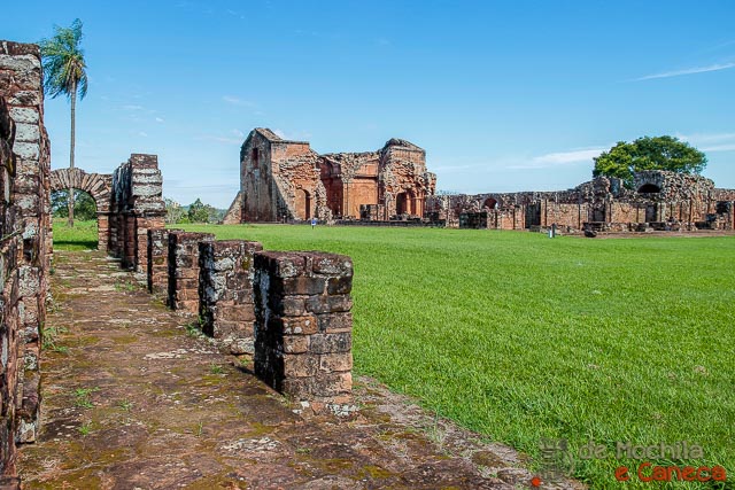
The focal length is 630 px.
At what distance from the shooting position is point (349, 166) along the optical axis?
43.6m

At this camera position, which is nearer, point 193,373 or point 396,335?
point 193,373

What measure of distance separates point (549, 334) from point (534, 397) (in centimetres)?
234

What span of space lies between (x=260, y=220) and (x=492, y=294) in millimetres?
34834

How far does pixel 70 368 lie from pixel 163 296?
4.24m

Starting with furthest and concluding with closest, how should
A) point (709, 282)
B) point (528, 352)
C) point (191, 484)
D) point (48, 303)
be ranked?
1. point (709, 282)
2. point (48, 303)
3. point (528, 352)
4. point (191, 484)

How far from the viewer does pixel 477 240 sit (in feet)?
71.3

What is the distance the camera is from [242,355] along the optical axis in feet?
19.2

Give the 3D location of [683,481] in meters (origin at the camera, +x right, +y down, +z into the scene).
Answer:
(1.70, 1.27, 3.42)

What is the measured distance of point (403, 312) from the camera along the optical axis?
838 cm

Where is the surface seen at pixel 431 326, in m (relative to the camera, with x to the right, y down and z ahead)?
(0.76, 0.97, 7.52)

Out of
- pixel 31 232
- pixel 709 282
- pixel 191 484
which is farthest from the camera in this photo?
pixel 709 282

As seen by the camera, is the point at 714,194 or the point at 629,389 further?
the point at 714,194

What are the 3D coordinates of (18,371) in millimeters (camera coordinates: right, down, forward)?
(-1920, 696, 3496)

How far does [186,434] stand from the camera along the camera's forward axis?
3738 millimetres

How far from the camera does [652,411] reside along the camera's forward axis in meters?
4.55

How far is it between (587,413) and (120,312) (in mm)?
5713

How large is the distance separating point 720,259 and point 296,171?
3018 centimetres

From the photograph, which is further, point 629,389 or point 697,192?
point 697,192

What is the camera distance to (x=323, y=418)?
13.7ft

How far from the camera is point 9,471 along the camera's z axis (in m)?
2.49

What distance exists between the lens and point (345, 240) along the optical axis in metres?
19.9

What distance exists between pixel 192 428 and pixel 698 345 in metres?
5.19
